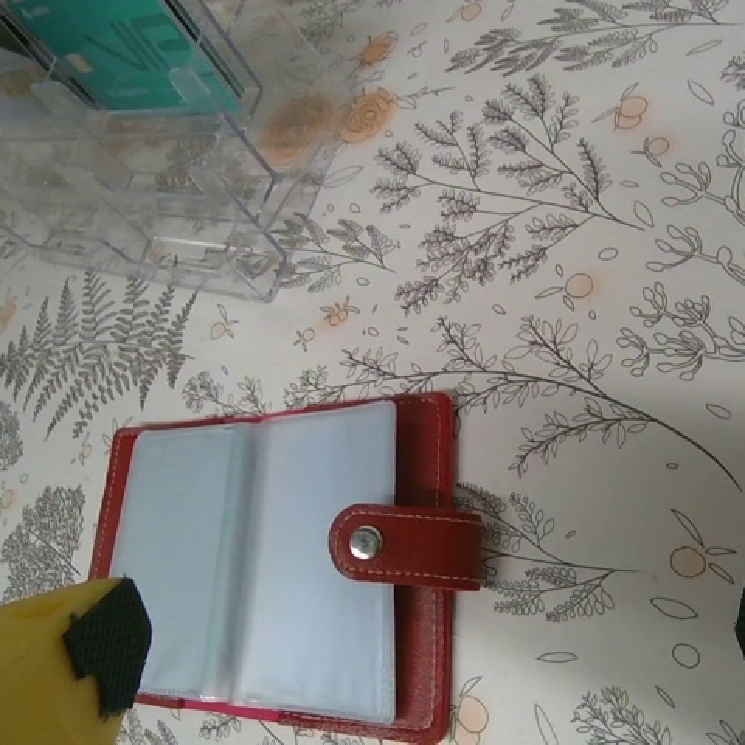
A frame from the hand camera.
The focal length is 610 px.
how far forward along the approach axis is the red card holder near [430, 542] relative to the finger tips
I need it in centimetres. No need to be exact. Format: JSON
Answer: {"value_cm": 6}
